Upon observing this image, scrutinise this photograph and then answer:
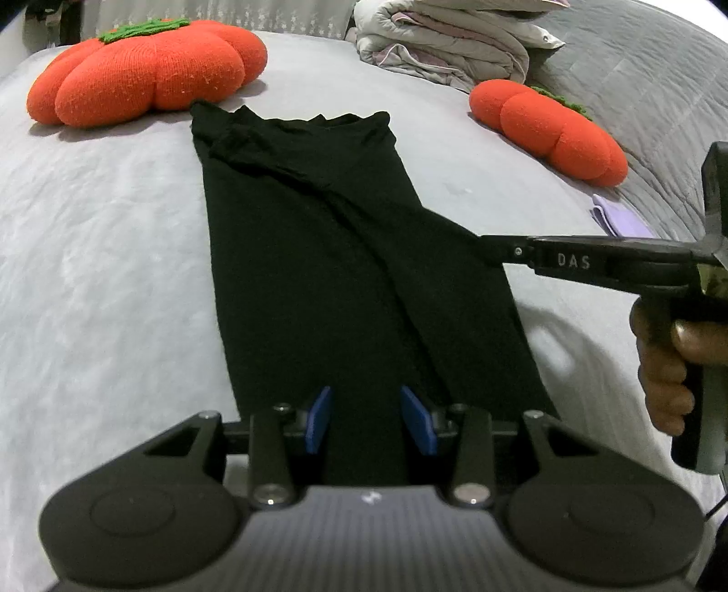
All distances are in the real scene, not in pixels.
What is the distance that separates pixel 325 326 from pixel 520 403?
12.5 centimetres

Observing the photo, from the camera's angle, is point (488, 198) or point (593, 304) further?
point (488, 198)

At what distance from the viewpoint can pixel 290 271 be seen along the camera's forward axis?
0.200 meters

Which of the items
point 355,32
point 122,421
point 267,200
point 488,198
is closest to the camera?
point 122,421

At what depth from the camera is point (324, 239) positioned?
22.3cm

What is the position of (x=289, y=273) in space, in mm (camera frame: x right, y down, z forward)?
(-49, -25, 199)

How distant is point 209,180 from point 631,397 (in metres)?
0.410

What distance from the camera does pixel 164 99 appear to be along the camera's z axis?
0.930 feet

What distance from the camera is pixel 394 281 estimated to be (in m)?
0.217

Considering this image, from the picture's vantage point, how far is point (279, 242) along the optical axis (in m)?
0.212

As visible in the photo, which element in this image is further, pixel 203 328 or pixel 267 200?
pixel 267 200

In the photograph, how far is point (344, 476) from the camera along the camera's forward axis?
138mm

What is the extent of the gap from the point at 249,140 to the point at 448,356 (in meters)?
0.250

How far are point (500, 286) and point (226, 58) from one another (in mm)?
409

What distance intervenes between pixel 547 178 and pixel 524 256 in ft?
1.390

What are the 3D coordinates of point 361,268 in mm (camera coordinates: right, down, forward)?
(-6, -29, 217)

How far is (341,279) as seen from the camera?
205mm

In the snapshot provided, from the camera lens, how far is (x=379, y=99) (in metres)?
0.524

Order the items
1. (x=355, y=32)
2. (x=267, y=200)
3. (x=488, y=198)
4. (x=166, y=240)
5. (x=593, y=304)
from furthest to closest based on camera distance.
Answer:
(x=355, y=32) → (x=488, y=198) → (x=593, y=304) → (x=267, y=200) → (x=166, y=240)

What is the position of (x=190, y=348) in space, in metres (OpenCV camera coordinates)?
(-0.094, 0.018, 0.158)

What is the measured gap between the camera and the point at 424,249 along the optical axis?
25.0 cm

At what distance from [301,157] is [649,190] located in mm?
822
